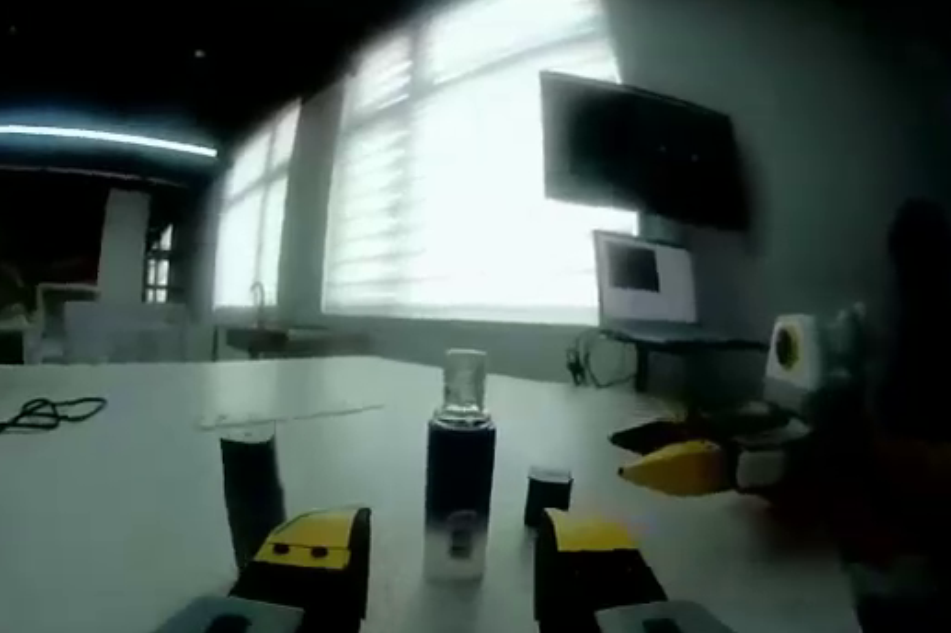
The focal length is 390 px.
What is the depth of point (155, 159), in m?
2.94
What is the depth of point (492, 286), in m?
1.49
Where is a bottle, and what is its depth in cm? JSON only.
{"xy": [460, 453], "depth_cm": 16.2}
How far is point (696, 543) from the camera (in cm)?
19.9
